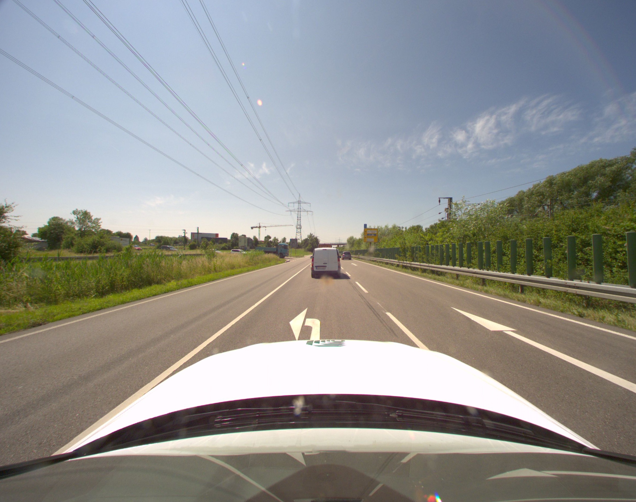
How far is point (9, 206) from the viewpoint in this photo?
479 inches

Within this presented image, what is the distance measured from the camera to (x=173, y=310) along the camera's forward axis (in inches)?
255

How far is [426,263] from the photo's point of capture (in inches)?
632

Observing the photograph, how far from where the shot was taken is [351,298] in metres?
7.77

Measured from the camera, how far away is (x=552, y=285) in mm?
6761

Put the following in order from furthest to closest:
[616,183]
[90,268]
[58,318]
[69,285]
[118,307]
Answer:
1. [616,183]
2. [90,268]
3. [69,285]
4. [118,307]
5. [58,318]

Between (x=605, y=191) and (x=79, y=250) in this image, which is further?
(x=79, y=250)

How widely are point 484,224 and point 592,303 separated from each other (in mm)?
10605

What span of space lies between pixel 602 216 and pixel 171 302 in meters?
14.6

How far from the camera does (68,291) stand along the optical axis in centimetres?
777

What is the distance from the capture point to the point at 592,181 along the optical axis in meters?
40.6

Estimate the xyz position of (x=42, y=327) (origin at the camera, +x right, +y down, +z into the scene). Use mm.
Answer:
(-6016, 1654, 5107)

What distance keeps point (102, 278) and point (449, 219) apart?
803 inches

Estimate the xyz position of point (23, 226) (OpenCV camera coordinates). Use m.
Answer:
(-16.68, -1.25, 13.26)

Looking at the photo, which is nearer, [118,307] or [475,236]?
[118,307]

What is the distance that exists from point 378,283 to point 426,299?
4.05 m

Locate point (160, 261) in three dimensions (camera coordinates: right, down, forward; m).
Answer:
(-8.11, 0.57, 11.90)

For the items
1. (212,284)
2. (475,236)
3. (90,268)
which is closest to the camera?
(90,268)

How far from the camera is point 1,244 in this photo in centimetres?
1213

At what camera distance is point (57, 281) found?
8.16 meters

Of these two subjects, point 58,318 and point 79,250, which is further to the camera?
point 79,250

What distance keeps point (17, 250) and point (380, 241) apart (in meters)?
37.2

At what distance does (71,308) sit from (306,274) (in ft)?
37.0
